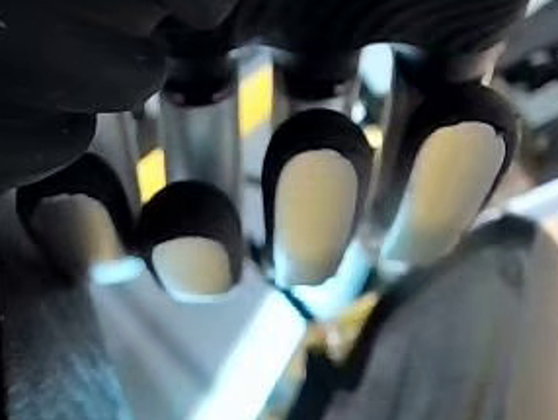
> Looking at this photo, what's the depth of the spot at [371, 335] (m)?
Approximately 0.467 m
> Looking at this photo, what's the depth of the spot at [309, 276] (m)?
Approximately 0.120 m
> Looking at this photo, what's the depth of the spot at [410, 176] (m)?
Approximately 0.108 m
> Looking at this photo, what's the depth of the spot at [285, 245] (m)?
Approximately 0.113 m
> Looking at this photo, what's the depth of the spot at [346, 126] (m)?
Approximately 0.102 m
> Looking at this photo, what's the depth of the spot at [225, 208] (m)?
Approximately 0.112 m
